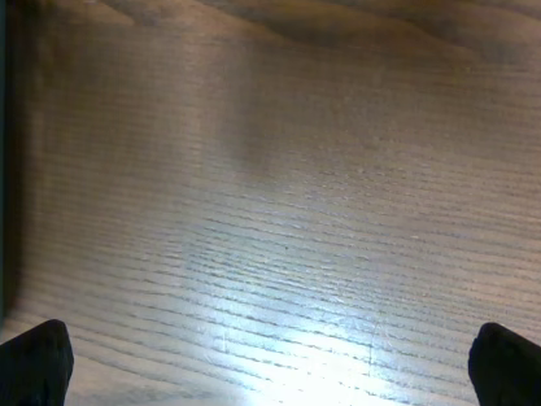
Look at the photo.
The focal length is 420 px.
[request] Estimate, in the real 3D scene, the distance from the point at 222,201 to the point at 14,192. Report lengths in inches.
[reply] 4.5
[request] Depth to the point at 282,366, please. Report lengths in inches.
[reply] 8.5
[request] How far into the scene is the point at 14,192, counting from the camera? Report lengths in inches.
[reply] 8.8
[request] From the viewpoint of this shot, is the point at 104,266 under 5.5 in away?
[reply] No.
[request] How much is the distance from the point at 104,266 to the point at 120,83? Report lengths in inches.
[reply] 3.7
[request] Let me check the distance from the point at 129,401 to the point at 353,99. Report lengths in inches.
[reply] 7.8
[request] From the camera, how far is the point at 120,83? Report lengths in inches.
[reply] 8.2
